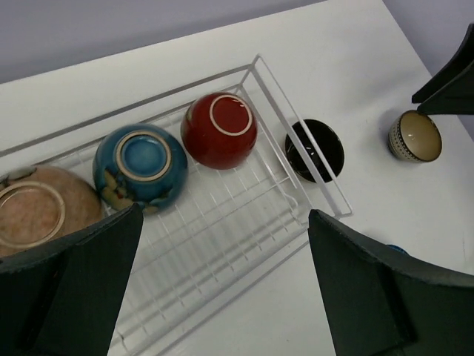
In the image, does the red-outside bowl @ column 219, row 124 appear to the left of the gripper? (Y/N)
Y
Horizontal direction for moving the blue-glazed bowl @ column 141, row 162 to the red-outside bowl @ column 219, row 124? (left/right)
right
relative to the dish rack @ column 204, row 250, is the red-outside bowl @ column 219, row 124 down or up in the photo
up
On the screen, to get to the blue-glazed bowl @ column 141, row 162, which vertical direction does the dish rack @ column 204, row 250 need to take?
up
